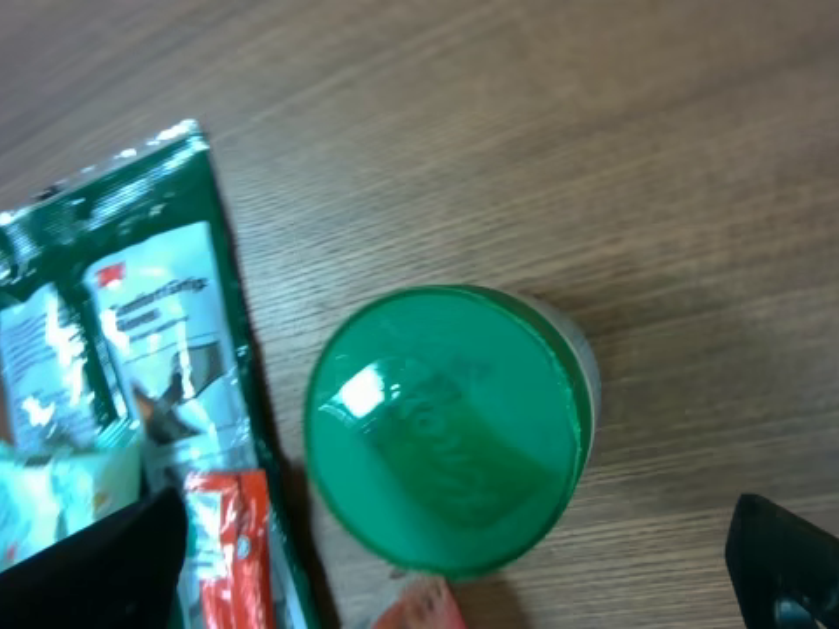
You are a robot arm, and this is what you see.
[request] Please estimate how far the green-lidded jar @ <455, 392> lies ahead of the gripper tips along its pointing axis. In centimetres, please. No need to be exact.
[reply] 3 cm ahead.
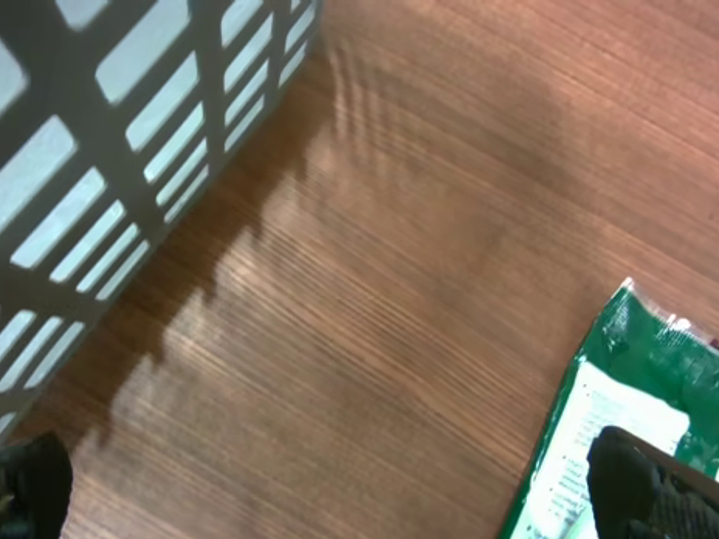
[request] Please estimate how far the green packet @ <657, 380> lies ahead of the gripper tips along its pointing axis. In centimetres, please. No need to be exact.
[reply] 12 cm ahead.
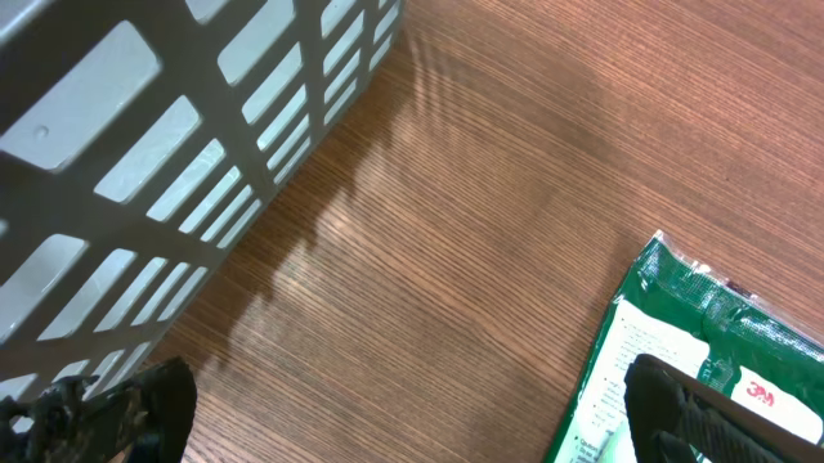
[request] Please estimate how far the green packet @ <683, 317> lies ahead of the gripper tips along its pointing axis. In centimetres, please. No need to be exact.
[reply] 12 cm ahead.
